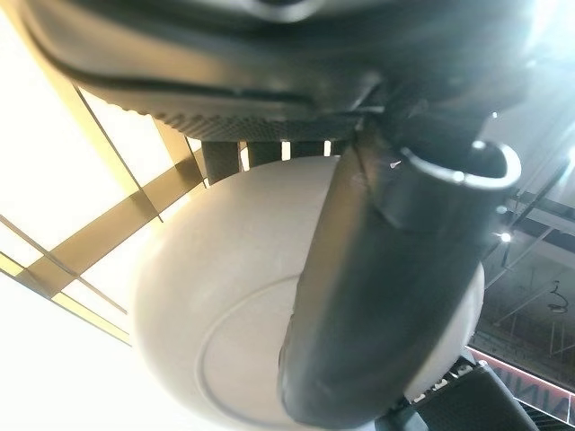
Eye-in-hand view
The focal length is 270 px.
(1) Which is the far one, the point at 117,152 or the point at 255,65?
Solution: the point at 117,152
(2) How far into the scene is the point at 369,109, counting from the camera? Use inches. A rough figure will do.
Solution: 2 in
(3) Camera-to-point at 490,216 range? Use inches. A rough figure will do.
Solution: 2 in
